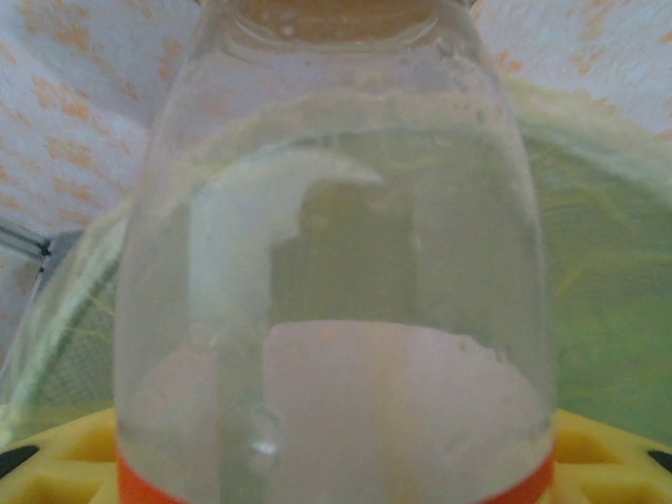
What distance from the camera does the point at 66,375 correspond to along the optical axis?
0.547ft

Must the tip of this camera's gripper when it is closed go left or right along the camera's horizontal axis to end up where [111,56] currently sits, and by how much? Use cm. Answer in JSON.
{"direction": "left", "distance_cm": 17.9}

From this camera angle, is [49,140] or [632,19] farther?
[49,140]

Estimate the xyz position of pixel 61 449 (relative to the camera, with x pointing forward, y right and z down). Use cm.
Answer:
(6.2, -4.2, 3.1)

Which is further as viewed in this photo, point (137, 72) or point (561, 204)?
point (137, 72)

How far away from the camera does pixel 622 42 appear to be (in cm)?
26.7

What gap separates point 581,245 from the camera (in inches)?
5.84

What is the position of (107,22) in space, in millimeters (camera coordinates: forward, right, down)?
(290, -166, -161)

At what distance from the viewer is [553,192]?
0.457 feet

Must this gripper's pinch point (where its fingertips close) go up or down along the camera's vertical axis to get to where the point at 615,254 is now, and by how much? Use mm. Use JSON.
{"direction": "up", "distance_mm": 33}

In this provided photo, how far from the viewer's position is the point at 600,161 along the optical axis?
11.8 cm

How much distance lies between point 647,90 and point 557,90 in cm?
6.3

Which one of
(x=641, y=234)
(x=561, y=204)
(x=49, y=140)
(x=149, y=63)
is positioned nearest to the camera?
(x=641, y=234)

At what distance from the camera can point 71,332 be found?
0.548 feet

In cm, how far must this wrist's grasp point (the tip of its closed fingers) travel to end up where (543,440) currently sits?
4.3

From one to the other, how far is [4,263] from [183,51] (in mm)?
571

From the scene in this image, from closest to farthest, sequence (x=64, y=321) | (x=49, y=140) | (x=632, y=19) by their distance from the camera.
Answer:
(x=64, y=321) → (x=632, y=19) → (x=49, y=140)

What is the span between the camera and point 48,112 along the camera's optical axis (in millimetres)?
389

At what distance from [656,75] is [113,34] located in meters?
0.39

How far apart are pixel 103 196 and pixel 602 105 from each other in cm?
56.2

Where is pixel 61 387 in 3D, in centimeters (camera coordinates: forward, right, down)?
(16.6, -11.4, 5.7)

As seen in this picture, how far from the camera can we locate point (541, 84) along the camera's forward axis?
30.4 centimetres

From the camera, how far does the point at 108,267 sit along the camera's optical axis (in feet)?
0.56

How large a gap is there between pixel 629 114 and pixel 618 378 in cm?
24.4

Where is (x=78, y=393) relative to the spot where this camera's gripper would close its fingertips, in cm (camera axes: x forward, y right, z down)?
(7.8, -11.1, 2.6)

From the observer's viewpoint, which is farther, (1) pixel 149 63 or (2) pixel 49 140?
(2) pixel 49 140

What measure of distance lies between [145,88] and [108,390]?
26.7cm
